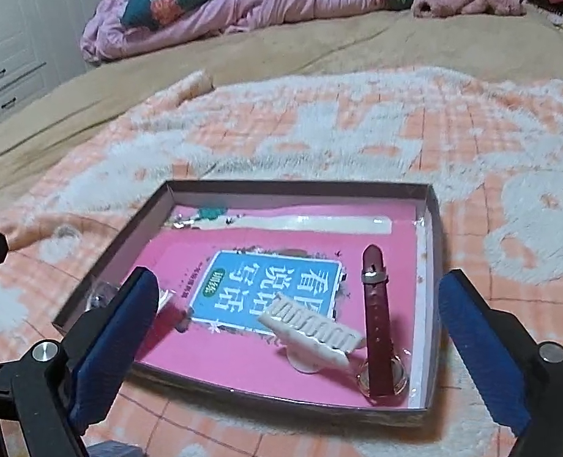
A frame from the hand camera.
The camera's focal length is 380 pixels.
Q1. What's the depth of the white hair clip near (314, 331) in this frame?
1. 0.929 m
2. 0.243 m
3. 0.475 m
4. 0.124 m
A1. 2

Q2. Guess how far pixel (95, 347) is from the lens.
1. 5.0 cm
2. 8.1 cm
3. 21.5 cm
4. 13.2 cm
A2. 2

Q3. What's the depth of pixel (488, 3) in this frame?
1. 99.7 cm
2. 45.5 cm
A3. 1

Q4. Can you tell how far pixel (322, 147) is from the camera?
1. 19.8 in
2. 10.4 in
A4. 1

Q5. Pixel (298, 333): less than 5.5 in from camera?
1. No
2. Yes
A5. 1

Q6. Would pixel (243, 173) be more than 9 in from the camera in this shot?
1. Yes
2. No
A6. 1

